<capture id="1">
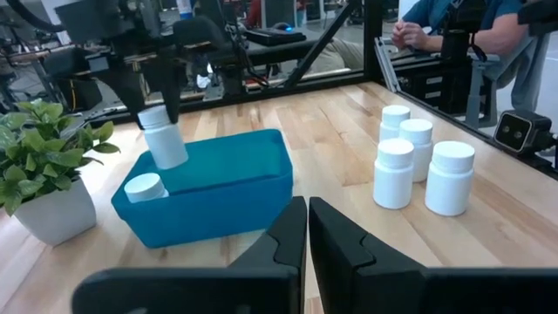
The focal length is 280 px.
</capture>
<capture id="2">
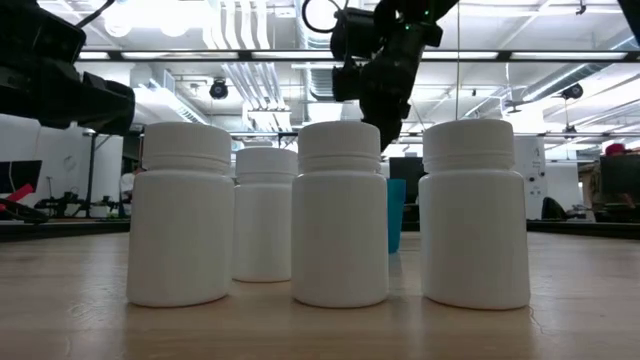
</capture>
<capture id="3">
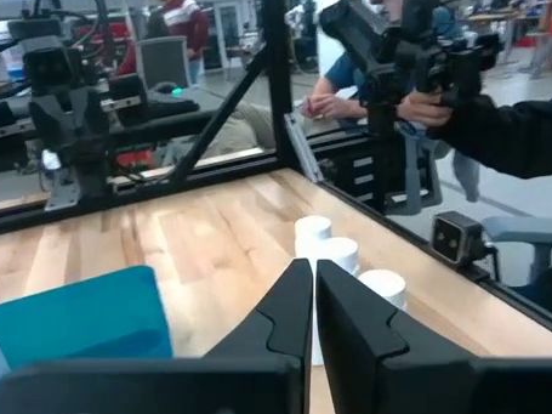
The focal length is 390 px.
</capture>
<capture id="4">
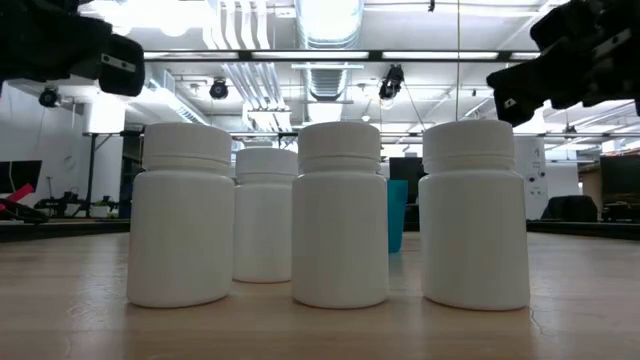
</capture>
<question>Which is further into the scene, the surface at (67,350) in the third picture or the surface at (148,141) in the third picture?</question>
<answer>The surface at (148,141) in the third picture is the more distant one.</answer>
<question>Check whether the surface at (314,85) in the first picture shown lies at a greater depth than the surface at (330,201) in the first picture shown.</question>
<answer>Yes.</answer>
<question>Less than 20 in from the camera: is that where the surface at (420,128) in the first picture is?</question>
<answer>Yes.</answer>
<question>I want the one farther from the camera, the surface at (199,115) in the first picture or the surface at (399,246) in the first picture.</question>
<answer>The surface at (199,115) in the first picture sits farther back.</answer>
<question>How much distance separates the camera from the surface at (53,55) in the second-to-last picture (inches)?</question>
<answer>Maybe 17.8 in.</answer>
